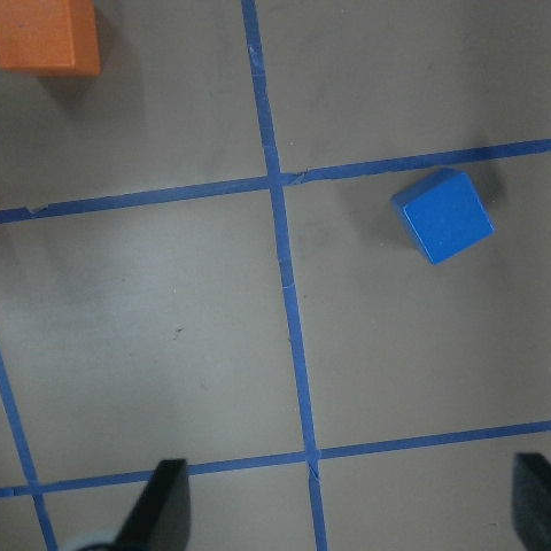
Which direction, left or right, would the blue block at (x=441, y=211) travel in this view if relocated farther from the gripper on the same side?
right
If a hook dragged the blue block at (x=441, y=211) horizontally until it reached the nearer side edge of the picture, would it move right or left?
right
